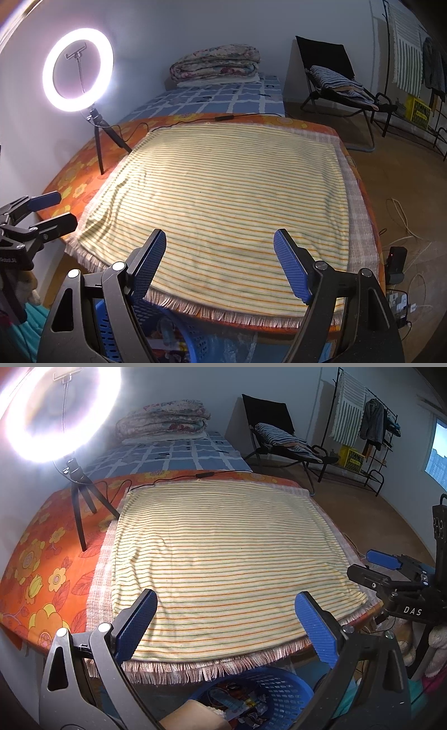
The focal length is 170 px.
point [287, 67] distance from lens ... 1339 mm
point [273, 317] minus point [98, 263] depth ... -69 mm
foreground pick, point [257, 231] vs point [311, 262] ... point [311, 262]
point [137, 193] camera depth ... 358 mm
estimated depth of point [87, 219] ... 298 mm
